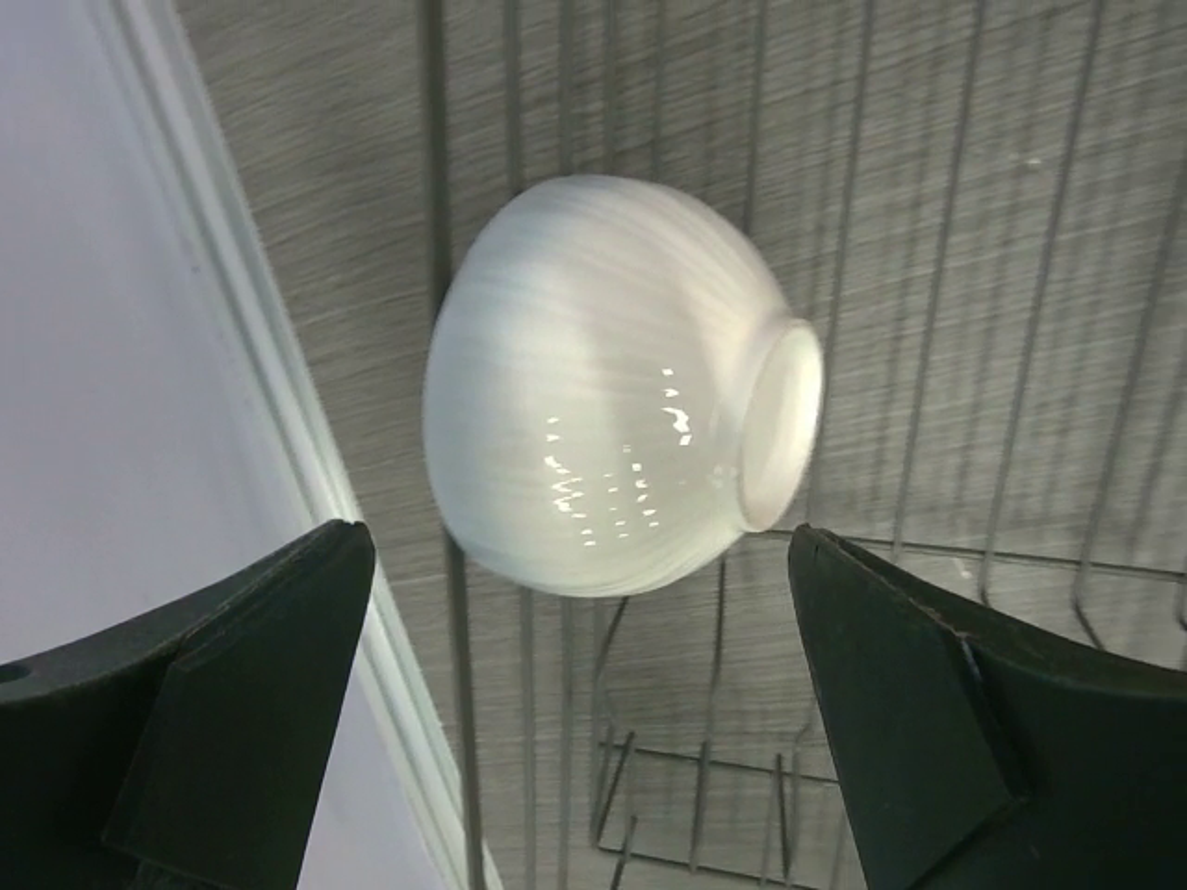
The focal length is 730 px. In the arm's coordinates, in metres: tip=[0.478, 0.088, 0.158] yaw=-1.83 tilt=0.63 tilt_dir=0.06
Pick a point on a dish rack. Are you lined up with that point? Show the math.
Dish rack: pixel (954, 177)
Spot straight below the gripper: (594, 512)
Gap right in the picture ≈ 0.093 m
Gap up in the picture ≈ 0.078 m
Picture right, in the arm's axes = (cos(yaw), sin(yaw)) = (cos(-1.83), sin(-1.83)) = (-0.256, -0.967)
Picture up, in the arm's axes = (-sin(yaw), cos(yaw)) = (0.967, -0.256)
Move = gap right × picture right + gap up × picture up = 0.093 × (-0.256, -0.967) + 0.078 × (0.967, -0.256) = (0.052, -0.110) m
Goal = tip + move = (0.478, 0.088) + (0.052, -0.110) = (0.530, -0.022) m
Distance to move = √(0.052² + (-0.110)²) = 0.122 m
Lined up (within 0.02 m)? 0.122 ≥ 0.02, so no
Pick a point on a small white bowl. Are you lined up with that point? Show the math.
Small white bowl: pixel (624, 381)
Spot straight below the gripper: (594, 512)
Gap right in the picture ≈ 0.006 m
Gap up in the picture ≈ 0.029 m
Picture right, in the arm's axes = (cos(yaw), sin(yaw)) = (cos(-1.83), sin(-1.83)) = (-0.256, -0.967)
Picture up, in the arm's axes = (-sin(yaw), cos(yaw)) = (0.967, -0.256)
Move = gap right × picture right + gap up × picture up = 0.006 × (-0.256, -0.967) + 0.029 × (0.967, -0.256) = (0.027, -0.013) m
Goal = tip + move = (0.478, 0.088) + (0.027, -0.013) = (0.505, 0.075) m
Distance to move = √(0.027² + (-0.013)²) = 0.030 m
Lined up (within 0.02 m)? 0.030 ≥ 0.02, so no
